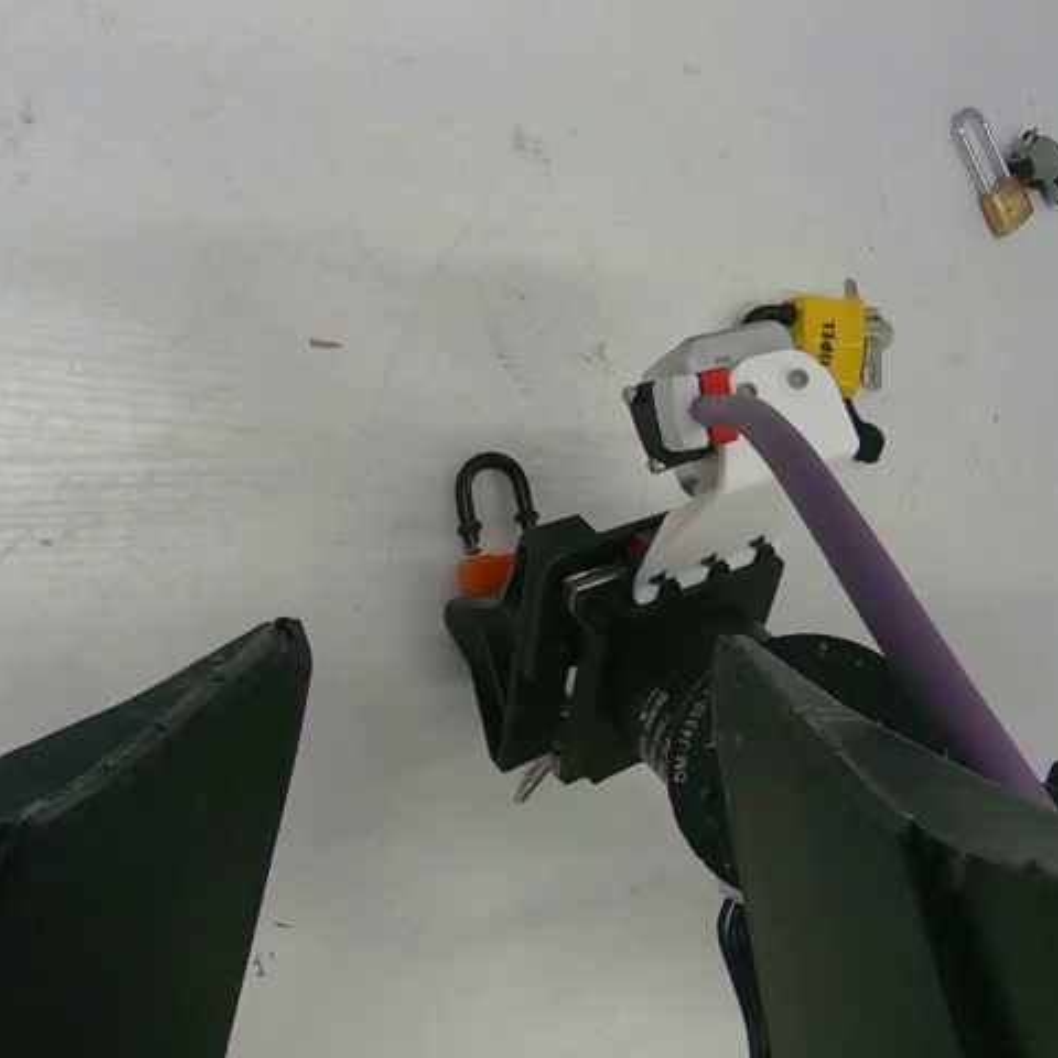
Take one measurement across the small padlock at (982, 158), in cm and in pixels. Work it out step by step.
Physical span ≈ 7.4 cm
Opposite edges: (959, 111), (1017, 228)
Span in pixels = √((1017 − 959)² + (228 − 111)²) = 131 px
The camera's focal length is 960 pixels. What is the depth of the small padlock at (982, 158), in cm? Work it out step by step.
Distance from the camera = focal length × physical span / span in pixels = 960 × 7.4 / 131 = 54.2 cm
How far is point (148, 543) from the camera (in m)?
0.34
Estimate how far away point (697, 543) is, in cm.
27.4
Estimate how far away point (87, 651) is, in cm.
33.3
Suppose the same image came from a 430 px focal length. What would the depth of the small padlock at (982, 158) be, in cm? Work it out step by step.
Distance from the camera = focal length × physical span / span in pixels = 430 × 7.4 / 131 = 24.3 cm
